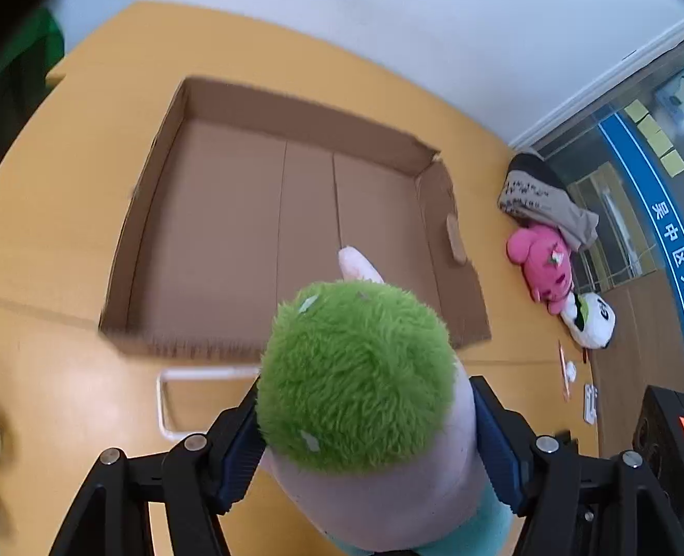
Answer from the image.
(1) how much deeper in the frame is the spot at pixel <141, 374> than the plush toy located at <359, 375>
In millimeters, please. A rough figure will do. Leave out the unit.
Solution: 177
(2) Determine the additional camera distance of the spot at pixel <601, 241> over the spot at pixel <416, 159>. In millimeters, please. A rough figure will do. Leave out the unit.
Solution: 242
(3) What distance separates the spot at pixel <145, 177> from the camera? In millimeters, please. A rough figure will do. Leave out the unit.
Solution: 274
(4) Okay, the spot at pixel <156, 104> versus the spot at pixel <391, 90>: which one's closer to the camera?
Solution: spot at pixel <156, 104>
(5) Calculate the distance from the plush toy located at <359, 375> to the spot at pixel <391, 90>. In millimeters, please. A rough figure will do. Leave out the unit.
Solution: 796
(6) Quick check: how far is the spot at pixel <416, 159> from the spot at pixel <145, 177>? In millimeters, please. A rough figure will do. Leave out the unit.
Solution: 416
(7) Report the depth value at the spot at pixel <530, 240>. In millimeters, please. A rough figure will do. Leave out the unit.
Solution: 648
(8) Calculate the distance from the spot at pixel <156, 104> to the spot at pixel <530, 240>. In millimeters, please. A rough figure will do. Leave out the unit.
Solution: 796
